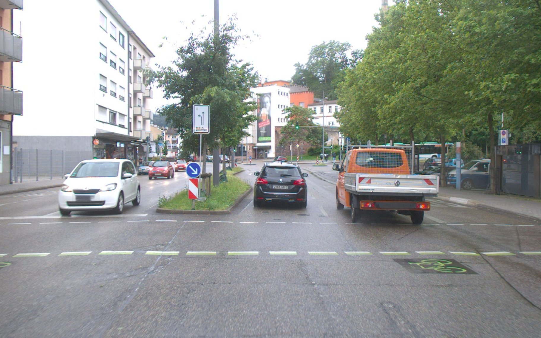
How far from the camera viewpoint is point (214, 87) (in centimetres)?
1427

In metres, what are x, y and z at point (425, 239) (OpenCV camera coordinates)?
(3.27, 1.42, 10.12)

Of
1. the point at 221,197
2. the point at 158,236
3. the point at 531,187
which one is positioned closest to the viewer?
the point at 158,236

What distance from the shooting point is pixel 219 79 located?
51.6 feet

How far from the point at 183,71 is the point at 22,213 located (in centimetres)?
642

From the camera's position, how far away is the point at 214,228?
36.1 ft

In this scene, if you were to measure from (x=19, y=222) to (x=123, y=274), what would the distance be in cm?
690

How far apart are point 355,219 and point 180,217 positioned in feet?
15.0

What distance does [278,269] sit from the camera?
23.2ft

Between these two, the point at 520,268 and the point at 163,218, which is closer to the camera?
the point at 520,268

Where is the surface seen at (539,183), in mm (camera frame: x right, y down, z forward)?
(13625, 719, 24094)

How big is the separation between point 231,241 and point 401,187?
432 cm

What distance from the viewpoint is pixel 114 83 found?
171ft

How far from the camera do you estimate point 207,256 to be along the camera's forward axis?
7.82 m

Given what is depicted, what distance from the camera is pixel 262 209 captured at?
1547cm

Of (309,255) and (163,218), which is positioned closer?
(309,255)

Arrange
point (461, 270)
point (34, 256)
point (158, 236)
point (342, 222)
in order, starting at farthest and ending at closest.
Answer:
1. point (342, 222)
2. point (158, 236)
3. point (34, 256)
4. point (461, 270)

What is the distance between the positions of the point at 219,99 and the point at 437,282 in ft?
33.3

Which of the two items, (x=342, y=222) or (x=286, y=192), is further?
(x=286, y=192)

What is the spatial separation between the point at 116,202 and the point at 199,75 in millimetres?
5176

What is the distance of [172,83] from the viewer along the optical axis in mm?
15849

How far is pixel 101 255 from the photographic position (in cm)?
771

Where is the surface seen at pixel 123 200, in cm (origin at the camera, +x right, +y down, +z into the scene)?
(-419, 86, 1386)
